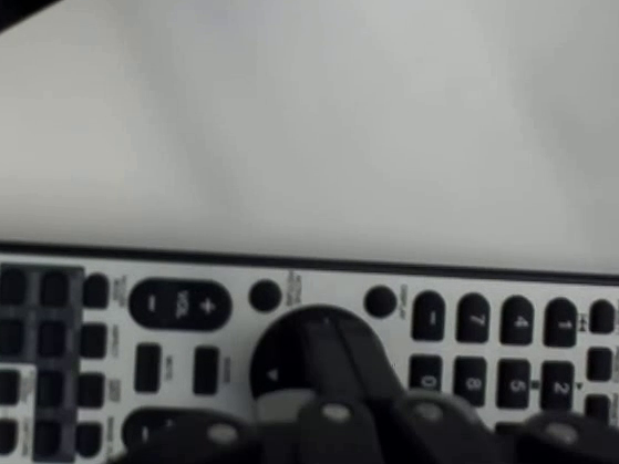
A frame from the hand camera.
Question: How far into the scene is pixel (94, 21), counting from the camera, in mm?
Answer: 196 millimeters

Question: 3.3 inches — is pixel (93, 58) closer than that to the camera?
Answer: no

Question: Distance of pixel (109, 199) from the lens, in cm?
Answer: 19.5 centimeters

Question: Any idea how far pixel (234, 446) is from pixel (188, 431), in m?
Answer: 0.007 meters

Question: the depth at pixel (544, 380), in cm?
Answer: 20.2 centimeters

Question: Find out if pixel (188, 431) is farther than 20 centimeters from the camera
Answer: no

